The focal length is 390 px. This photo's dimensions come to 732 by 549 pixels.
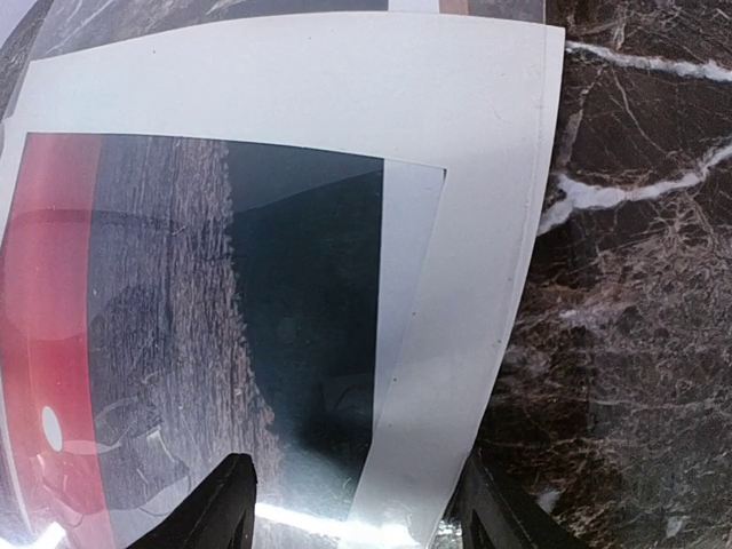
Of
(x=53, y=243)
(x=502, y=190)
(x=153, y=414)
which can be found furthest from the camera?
(x=53, y=243)

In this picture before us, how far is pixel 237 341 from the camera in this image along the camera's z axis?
11.7 centimetres

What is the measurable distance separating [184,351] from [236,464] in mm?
55

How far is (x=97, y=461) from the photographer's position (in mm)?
146

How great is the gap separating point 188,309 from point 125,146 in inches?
3.14

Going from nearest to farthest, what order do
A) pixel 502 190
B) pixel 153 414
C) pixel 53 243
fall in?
1. pixel 502 190
2. pixel 153 414
3. pixel 53 243

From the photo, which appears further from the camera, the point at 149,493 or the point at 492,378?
the point at 149,493

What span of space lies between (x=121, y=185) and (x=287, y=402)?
4.38 inches

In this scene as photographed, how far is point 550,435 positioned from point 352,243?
0.074 m

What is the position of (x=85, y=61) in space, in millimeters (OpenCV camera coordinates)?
(-155, -123, 164)

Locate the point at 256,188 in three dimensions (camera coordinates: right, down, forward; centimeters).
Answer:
(-3.1, -2.7, 11.6)

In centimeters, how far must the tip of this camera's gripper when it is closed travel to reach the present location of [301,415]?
2.5

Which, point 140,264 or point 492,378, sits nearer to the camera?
point 492,378

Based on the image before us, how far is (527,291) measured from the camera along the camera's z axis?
3.63 inches

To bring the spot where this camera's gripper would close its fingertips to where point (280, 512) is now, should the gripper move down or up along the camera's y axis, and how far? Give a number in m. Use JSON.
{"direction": "down", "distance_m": 0.025}

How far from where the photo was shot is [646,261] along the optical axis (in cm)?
8.1

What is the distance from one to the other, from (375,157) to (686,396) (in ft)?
0.357

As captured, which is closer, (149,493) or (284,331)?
(284,331)

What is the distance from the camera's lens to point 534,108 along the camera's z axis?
0.295 ft

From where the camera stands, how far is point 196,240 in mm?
124

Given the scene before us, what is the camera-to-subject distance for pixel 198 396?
0.402 ft

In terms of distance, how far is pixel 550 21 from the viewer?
89mm

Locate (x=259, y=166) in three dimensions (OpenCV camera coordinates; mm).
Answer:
(-30, -34, 116)

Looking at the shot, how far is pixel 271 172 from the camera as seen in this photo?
11.5 cm

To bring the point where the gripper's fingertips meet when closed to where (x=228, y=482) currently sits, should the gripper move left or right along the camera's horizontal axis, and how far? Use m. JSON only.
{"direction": "left", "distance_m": 0.029}

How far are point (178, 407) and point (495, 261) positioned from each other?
0.115 m

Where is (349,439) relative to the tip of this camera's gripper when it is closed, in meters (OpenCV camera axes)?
(-0.002, -0.006, 0.011)
